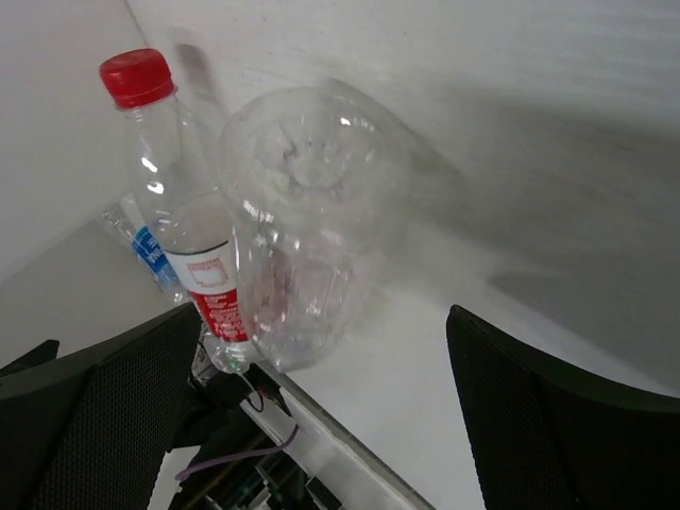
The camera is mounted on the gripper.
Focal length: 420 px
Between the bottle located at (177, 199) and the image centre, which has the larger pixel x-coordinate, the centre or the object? the centre
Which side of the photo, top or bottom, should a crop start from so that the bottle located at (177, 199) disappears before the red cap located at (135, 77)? bottom
